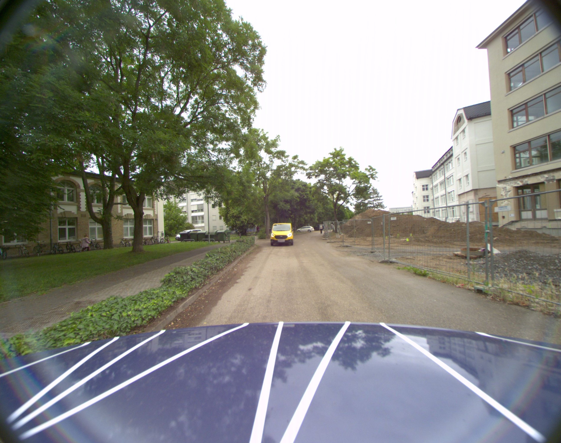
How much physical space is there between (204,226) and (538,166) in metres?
57.2

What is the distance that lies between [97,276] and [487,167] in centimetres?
4570

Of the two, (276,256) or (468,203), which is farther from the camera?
(468,203)

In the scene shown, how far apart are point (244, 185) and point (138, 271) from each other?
20.1 feet

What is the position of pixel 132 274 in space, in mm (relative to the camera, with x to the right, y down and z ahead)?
(-5507, 1881, 7304)

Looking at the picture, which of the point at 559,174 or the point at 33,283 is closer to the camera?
the point at 33,283

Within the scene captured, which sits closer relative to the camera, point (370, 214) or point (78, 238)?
point (78, 238)

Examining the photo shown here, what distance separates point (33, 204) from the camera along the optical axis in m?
8.52

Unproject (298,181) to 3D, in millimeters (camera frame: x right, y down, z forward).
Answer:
(3327, -8528, 39781)

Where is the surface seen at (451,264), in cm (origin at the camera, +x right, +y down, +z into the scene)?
(665, 158, 771)

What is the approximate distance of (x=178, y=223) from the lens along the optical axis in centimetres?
4063

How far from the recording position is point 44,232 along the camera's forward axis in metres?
8.71

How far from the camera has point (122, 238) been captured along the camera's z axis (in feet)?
72.0

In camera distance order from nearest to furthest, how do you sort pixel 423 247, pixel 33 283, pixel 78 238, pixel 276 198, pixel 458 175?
pixel 33 283 → pixel 423 247 → pixel 78 238 → pixel 276 198 → pixel 458 175

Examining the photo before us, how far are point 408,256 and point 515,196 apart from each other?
66.3 ft

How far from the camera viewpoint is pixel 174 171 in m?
6.21

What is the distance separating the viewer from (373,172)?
79.7ft

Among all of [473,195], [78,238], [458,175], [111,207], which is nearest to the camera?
[111,207]

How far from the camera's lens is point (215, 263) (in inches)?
271

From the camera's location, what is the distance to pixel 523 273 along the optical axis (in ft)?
18.4

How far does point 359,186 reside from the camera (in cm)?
2215

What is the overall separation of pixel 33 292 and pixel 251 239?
36.8 feet

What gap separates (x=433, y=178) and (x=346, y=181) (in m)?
58.3
